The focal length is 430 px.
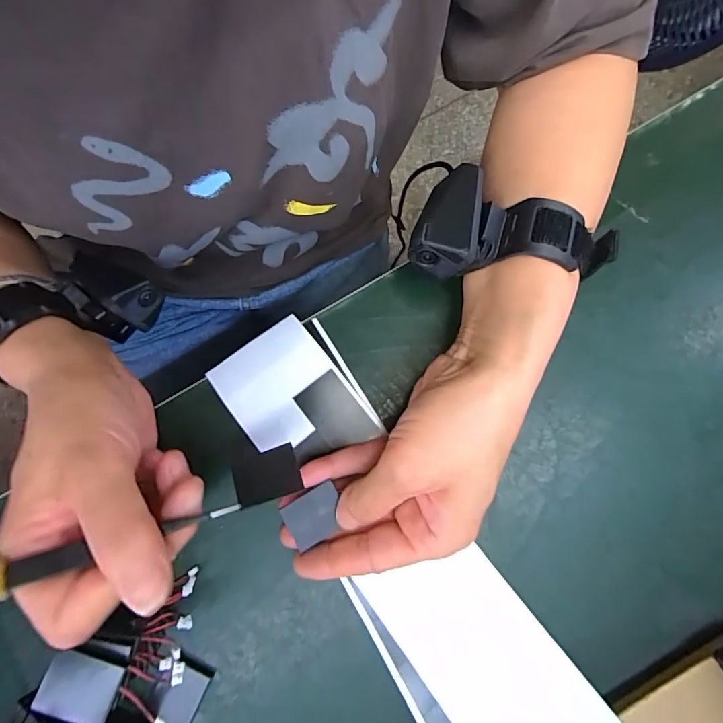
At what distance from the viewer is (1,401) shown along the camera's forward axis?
0.987 meters

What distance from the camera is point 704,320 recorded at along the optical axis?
278 mm

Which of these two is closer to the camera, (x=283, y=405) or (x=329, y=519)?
(x=329, y=519)

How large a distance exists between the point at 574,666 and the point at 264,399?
21.9 centimetres

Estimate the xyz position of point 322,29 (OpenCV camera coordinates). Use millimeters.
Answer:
(-18, -151, 183)

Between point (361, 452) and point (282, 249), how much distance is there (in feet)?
0.717

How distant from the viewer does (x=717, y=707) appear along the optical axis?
0.768 feet

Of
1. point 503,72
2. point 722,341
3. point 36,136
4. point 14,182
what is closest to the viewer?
point 36,136

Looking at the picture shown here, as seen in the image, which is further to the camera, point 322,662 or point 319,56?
point 322,662

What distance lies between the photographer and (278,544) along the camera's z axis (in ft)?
0.832

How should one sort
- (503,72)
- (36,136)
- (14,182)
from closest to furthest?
1. (36,136)
2. (14,182)
3. (503,72)

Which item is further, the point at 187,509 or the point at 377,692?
the point at 377,692

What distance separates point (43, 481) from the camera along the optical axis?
0.612ft

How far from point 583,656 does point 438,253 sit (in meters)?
0.226

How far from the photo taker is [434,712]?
235 mm

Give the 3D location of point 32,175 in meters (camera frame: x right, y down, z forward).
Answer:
(-0.168, -0.095, 0.213)

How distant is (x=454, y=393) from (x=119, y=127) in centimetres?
20.0

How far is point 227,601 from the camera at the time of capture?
0.811 feet

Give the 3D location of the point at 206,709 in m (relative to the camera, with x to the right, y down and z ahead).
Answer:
(-0.081, 0.181, 0.242)

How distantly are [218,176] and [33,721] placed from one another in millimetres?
281

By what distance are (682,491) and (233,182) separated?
32.4cm

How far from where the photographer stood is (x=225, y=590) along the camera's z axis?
0.812ft

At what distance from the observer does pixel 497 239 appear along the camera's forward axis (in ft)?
0.749
